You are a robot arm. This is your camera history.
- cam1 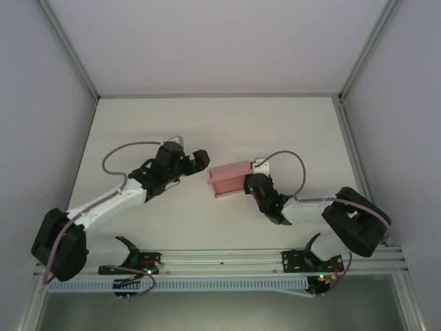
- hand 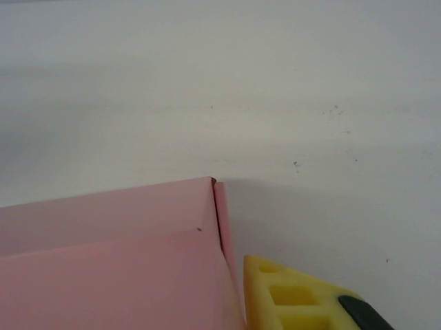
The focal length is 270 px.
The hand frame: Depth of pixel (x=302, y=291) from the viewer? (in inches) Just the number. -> 2.8
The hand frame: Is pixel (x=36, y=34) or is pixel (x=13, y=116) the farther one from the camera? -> pixel (x=36, y=34)
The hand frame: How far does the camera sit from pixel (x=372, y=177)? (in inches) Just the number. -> 7.3
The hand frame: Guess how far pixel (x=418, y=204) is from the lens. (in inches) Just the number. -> 6.7
